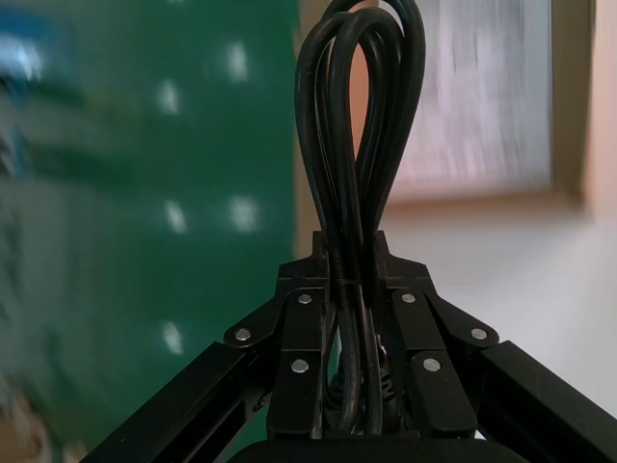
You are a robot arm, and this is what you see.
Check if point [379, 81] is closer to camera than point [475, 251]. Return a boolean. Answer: true
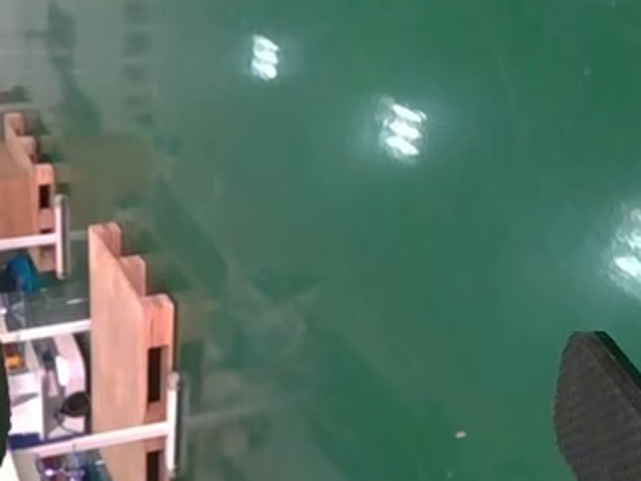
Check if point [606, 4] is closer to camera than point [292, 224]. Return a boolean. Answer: true
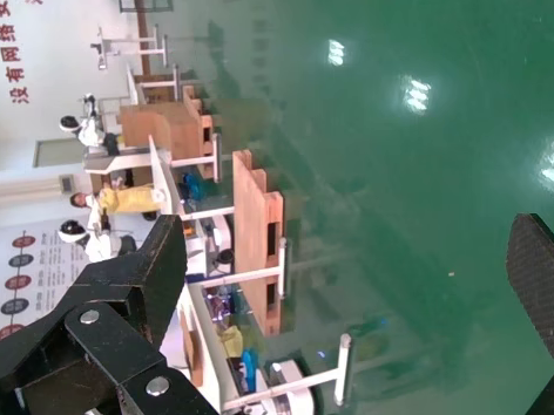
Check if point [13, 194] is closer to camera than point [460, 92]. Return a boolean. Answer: false
